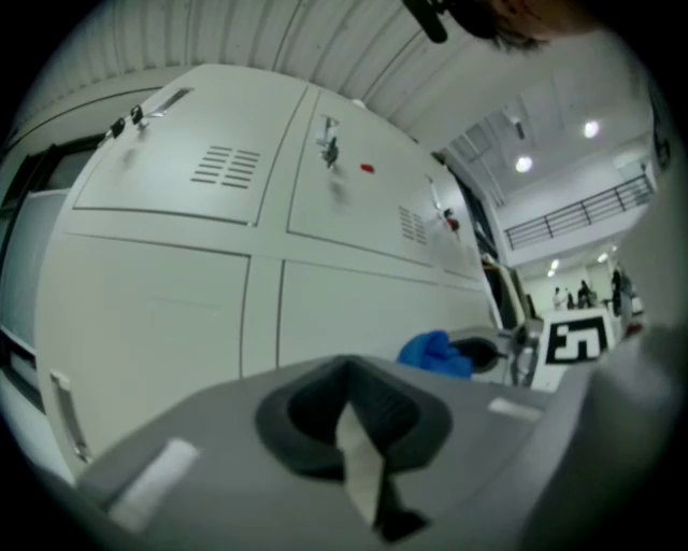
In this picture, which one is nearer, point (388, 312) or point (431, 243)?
point (388, 312)

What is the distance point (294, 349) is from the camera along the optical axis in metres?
0.138

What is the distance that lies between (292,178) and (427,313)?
10.69 inches

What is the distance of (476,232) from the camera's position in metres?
2.615

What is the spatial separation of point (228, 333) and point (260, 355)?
3.4cm

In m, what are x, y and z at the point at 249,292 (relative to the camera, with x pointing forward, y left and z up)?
(0.131, 0.084, -0.015)

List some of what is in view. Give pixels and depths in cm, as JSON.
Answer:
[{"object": "cloth", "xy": [435, 354], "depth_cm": 14.9}]

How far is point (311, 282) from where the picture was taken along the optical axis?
0.160 metres

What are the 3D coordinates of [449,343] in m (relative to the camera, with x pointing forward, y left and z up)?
(0.157, -0.118, -0.078)

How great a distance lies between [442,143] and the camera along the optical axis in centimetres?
109.7

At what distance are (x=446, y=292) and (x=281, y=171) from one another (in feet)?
1.093

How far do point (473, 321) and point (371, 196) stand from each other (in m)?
0.368

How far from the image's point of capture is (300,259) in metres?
0.160

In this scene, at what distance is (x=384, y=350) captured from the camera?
0.603 ft

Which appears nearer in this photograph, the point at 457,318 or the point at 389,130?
the point at 457,318

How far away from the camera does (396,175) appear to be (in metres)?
0.292

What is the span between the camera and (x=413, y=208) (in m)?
0.288

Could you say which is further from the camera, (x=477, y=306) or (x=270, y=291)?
(x=477, y=306)
